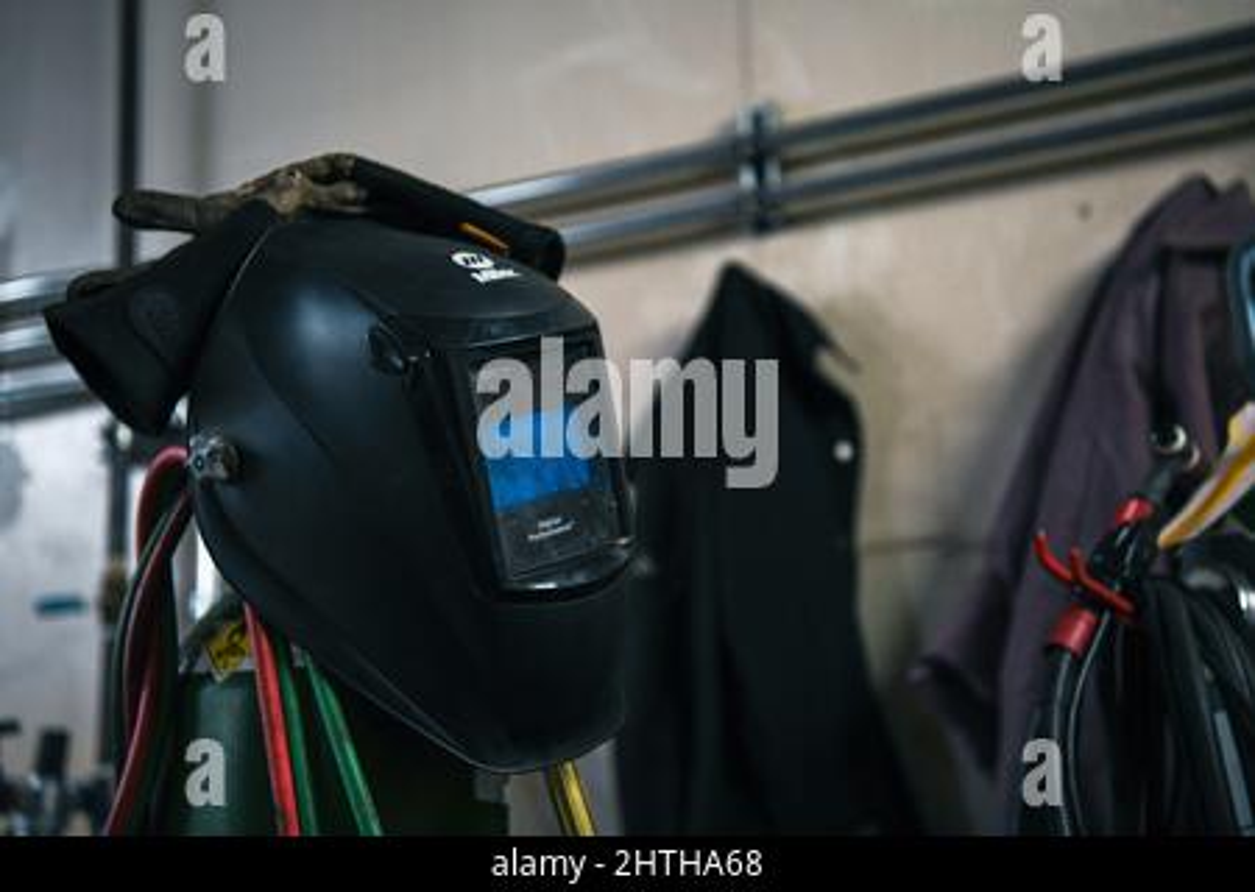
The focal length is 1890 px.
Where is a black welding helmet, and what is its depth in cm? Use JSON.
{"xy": [414, 489], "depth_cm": 103.2}
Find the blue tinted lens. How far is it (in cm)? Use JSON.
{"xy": [536, 466], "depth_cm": 105.1}
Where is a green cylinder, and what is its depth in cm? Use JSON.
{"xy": [244, 784], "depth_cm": 112.1}
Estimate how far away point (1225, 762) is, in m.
1.262
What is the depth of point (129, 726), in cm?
115.3
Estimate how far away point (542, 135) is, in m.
1.299
